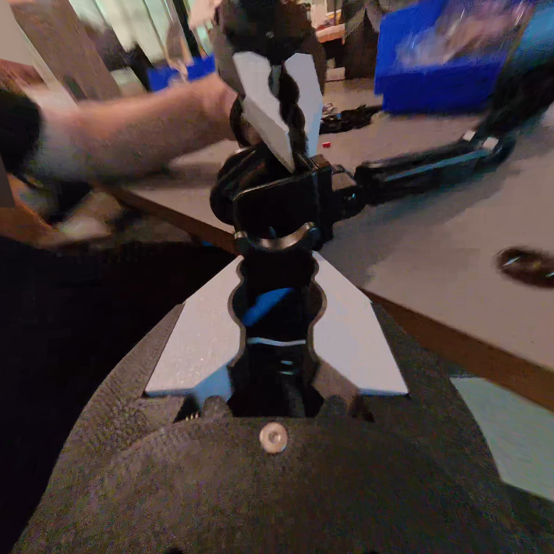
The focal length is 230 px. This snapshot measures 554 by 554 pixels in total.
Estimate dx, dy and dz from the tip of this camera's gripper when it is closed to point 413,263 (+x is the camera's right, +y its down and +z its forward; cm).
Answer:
(9.0, 0.6, 0.1)

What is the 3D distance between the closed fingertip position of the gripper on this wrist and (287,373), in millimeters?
77

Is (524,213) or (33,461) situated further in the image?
(33,461)

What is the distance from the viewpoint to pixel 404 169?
168 mm

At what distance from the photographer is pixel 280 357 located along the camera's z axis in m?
0.15

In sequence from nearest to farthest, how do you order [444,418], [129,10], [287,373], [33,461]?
[444,418] < [287,373] < [33,461] < [129,10]

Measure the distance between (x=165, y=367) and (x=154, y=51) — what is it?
24.305 ft

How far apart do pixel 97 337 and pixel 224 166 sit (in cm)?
29.9

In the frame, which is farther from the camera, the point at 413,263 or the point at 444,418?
the point at 413,263

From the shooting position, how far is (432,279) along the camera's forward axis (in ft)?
0.47

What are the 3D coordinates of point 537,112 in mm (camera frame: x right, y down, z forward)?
(230, -144, 205)

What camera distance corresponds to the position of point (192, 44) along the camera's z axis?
3.733ft

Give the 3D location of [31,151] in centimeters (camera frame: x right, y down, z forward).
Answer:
(-31.9, -16.3, 30.2)

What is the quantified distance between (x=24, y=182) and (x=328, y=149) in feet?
5.47

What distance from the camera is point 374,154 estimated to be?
0.27m

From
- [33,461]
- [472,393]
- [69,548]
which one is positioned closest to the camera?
[69,548]

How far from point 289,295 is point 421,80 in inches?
14.05

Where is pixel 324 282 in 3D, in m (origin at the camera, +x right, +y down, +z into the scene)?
(0.021, 0.003, 0.105)

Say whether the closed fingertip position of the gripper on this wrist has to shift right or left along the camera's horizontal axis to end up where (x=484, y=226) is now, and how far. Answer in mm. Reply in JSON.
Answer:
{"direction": "right", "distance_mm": 145}

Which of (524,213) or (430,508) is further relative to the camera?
(524,213)

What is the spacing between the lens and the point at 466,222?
169 mm

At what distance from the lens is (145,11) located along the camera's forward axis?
4.81m

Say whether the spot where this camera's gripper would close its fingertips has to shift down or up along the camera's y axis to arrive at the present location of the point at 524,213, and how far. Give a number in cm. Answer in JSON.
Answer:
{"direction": "up", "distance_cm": 3.0}

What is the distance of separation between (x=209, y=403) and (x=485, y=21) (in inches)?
26.18

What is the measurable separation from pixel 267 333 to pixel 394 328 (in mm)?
84

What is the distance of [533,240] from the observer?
14.7cm

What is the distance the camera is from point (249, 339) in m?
0.15
